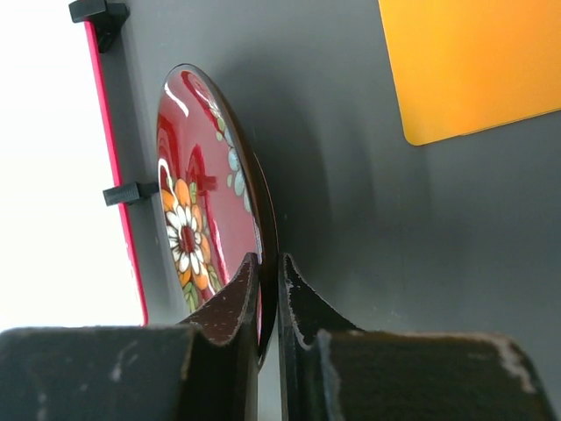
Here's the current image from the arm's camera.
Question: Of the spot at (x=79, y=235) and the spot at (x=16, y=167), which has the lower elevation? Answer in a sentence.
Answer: The spot at (x=79, y=235) is lower.

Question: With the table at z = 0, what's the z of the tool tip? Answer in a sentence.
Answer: The tips are 0.024 m up.

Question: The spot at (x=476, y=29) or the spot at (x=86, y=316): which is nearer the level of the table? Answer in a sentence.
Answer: It's the spot at (x=476, y=29).

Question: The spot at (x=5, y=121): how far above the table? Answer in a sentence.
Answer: It's 0.082 m up.

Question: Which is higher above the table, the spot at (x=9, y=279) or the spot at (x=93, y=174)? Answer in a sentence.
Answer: It's the spot at (x=9, y=279).

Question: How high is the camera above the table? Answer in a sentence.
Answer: It's 0.119 m up.

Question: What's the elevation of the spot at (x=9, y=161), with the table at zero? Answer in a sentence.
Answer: It's 0.084 m up.

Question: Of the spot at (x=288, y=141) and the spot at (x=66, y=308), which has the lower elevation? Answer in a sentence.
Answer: It's the spot at (x=288, y=141).

